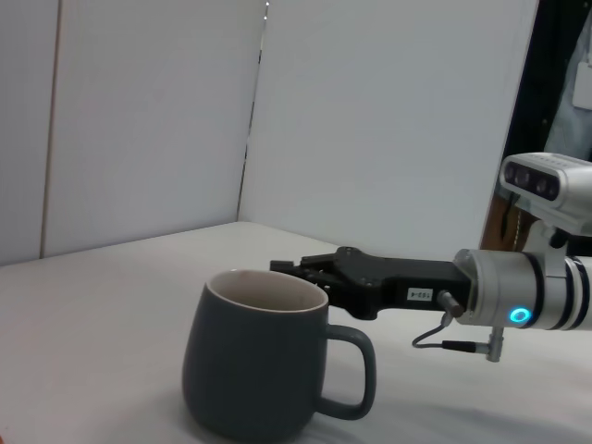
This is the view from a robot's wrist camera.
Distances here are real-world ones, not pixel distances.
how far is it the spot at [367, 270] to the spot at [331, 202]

49.9 centimetres

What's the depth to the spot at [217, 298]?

32.8 centimetres

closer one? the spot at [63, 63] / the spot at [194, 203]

the spot at [63, 63]

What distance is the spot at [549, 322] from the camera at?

39.9 centimetres

